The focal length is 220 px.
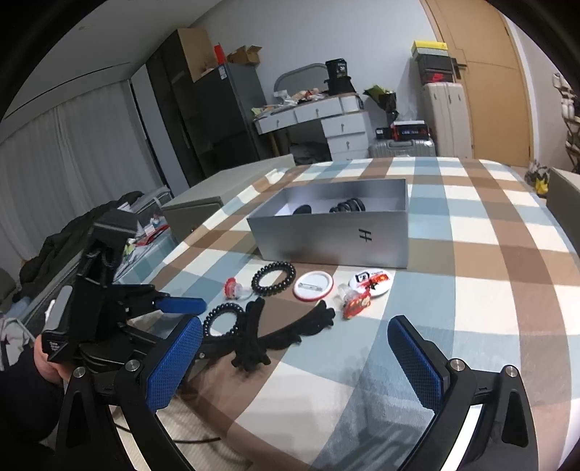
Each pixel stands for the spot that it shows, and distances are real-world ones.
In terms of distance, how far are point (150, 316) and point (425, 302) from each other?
1.088 ft

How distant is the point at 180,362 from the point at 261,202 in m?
0.468

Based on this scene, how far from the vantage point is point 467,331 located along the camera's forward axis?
0.129m

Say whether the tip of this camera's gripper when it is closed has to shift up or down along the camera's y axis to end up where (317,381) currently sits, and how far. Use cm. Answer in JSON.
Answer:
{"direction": "down", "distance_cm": 5.7}

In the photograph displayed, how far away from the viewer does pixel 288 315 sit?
205 mm

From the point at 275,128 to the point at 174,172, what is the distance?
174.5 cm

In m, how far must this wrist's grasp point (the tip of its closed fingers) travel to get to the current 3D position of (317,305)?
0.068

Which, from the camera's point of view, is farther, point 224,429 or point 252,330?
point 252,330

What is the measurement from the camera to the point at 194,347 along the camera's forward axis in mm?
94

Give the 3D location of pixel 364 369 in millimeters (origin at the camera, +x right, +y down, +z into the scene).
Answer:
(49, 84, 139)

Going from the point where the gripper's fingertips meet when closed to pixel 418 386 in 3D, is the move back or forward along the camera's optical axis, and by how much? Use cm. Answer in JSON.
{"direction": "back", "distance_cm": 6.0}

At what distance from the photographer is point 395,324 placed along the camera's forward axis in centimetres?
9.8

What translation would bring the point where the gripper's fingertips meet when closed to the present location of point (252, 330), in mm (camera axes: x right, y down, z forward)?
(-37, 29, 44)

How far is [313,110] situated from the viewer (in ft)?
4.956

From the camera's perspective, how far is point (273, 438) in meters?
0.109

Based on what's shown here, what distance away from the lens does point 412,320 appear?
159 millimetres

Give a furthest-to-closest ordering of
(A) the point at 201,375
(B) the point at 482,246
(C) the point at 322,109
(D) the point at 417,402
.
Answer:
(C) the point at 322,109 → (B) the point at 482,246 → (A) the point at 201,375 → (D) the point at 417,402

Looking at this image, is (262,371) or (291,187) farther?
(291,187)

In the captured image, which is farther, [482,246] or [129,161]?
[129,161]

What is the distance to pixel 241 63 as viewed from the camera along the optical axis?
1632 millimetres

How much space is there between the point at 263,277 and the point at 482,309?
237 millimetres

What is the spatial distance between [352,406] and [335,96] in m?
1.824

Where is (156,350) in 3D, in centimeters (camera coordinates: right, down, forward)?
(-5.8, 4.1, 7.3)

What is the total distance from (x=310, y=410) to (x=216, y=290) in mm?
192

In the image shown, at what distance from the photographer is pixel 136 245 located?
867 millimetres

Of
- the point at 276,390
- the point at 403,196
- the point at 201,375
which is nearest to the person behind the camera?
the point at 276,390

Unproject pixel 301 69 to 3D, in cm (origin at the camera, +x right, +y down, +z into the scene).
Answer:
(4.9, -175.7, 161.8)
